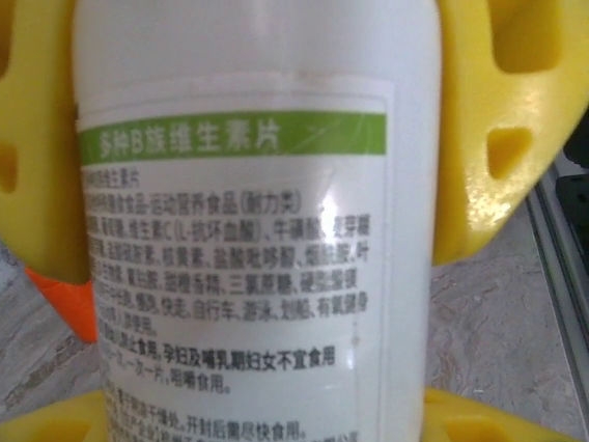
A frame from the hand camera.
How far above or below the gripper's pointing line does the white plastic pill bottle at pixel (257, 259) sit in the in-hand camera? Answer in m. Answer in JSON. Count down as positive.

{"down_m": -0.053}

